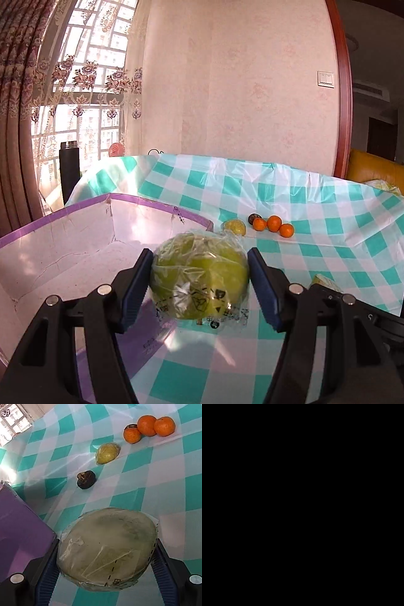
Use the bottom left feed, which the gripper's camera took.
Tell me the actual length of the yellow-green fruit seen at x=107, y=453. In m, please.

Roughly 0.062 metres at its longest.

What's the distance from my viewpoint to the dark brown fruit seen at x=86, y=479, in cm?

Roughly 34.3 centimetres.

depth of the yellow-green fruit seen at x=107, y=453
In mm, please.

381 millimetres, roughly.

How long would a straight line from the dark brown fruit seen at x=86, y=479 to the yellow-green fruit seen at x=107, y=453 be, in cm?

Somewhere around 8.0 centimetres.

